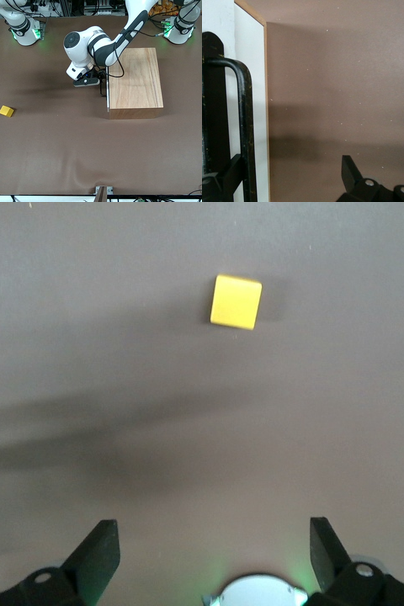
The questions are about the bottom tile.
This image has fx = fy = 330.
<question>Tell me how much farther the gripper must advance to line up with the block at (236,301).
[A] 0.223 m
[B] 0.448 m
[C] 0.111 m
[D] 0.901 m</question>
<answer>[A] 0.223 m</answer>
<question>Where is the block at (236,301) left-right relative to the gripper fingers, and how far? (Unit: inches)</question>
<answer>right: 0.5 in</answer>
